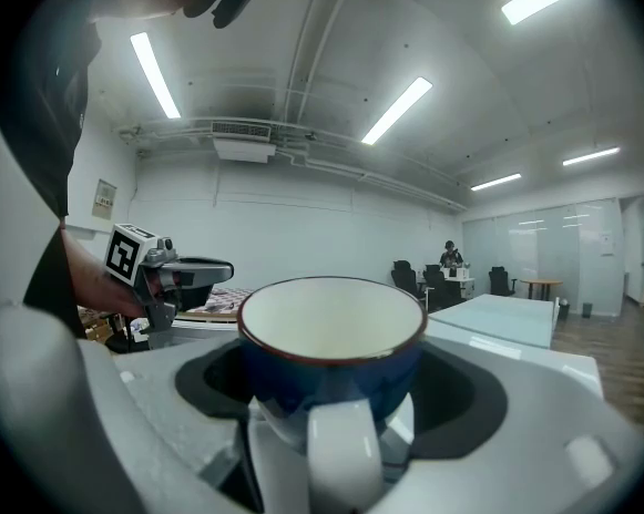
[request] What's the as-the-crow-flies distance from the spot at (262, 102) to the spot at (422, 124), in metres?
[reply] 3.011
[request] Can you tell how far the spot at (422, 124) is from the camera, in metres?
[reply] 2.447
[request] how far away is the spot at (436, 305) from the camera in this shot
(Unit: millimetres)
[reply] 2782
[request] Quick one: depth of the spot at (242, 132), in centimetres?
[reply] 208.9
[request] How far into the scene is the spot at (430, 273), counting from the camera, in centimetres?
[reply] 310.3
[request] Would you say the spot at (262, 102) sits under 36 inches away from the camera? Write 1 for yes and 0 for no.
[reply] 0
